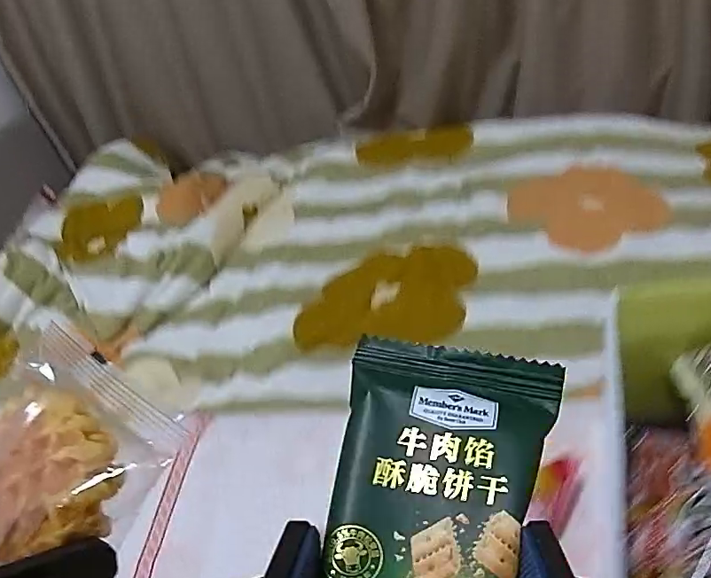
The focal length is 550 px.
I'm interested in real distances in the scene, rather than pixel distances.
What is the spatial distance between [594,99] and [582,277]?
0.736 m

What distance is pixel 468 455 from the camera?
0.110 m

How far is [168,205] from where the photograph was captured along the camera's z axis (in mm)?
1141

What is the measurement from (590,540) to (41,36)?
1808mm

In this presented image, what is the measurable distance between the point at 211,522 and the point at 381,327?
446mm

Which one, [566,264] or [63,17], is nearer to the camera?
[566,264]

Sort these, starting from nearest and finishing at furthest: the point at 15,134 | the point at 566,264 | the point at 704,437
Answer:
1. the point at 704,437
2. the point at 566,264
3. the point at 15,134

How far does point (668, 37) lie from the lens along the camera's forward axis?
110.2cm

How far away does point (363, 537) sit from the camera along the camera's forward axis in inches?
4.06

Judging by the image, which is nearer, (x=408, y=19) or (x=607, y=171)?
(x=607, y=171)

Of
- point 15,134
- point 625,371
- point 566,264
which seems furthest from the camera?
point 15,134

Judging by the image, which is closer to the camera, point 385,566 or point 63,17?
point 385,566

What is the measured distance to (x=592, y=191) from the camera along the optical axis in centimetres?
92.7

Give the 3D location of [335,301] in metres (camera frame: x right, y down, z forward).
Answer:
(-0.031, 0.020, 0.853)

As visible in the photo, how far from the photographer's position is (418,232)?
957mm

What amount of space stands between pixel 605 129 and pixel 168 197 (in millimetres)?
966

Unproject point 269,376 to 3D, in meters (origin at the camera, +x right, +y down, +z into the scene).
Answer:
(-0.123, 0.121, 0.759)

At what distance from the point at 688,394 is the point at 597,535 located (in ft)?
0.365

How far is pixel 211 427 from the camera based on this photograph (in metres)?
0.460

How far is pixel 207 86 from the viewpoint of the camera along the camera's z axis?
4.754 feet

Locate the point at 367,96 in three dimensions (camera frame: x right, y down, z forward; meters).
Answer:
(0.022, -0.504, 1.353)

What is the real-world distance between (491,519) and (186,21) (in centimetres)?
154.7

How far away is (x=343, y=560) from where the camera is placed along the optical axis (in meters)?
0.101
